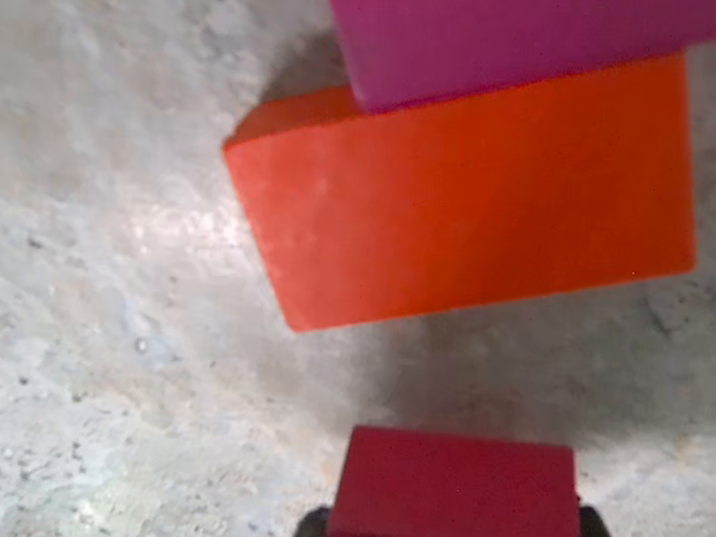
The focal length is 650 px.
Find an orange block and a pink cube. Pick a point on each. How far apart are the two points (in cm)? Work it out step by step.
Orange block: pixel (519, 192), depth ≈ 7.4 cm
Pink cube: pixel (456, 516), depth ≈ 8.3 cm
Offset across the image ≈ 3.9 cm
Depth offset = 8.3 - 7.4 = 0.9 cm
Straight-line distance = √(offset across the image² + depth offset²) = √(3.9² + 0.9²) = 4.0 cm
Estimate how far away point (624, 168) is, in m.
0.072
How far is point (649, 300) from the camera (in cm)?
9.7
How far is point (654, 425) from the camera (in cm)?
10.7
